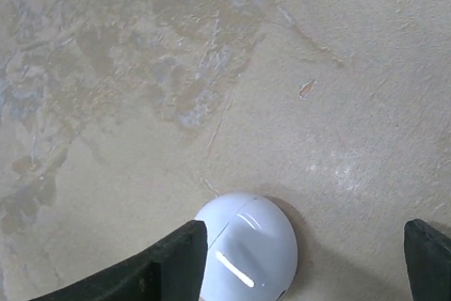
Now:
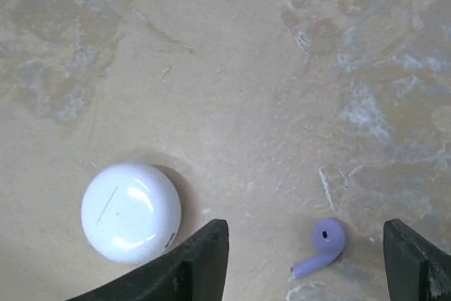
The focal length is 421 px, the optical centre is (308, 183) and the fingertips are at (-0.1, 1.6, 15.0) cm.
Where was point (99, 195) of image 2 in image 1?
[211, 221]
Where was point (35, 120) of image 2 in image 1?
[159, 121]
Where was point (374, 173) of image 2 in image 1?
out of view
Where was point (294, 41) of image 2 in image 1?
out of view
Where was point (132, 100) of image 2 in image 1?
[261, 116]
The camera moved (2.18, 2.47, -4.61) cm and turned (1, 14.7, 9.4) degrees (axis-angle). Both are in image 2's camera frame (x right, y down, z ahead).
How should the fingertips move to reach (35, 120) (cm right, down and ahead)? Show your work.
Match in image 1: (159, 121)
Lens distortion: small
Corrected for the turn = (159, 121) rotated by (-1, -14.7, -9.4) degrees = (14, 159)
Disparity in y = 159 − 120 = 39 px
Pixels from centre = 159 − 183 = -24 px
Depth = (focal length × move down − pixels from centre × move ahead) ÷ disparity = (421 × 2.47 − (-24) × (-4.61)) ÷ 39 = (1039.87 − 110.64) ÷ 39 = 929.23 ÷ 39 = 23.8 cm
Right of the camera ≈ -15.7 cm
Down from the camera ≈ -3.7 cm
From the fingertips = (right, down, depth) − fingertips = (-15.7, -3.7, 23.8) − (-0.1, 1.6, 15.0) = (-15.6, -5.3, 8.8) cm
Is that point where the fingertips would close? no
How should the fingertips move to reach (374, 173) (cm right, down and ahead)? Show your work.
Match in image 1: out of view, so can't triangulate
Estimated depth ≈ 19.4 cm
Right of the camera = (x − centre x) × depth ÷ focal length = (374 − 308) × 19.4 ÷ 421 = 3.0 cm
Down from the camera = (y − centre y) × depth ÷ focal length = (173 − 183) × 19.4 ÷ 421 = -0.5 cm
From the fingertips = (right, down, depth) − fingertips = (3.0, -0.5, 19.4) − (-0.1, 1.6, 15.0) = (3.1, -2.1, 4.4) cm
Is that point where the fingertips would close? no
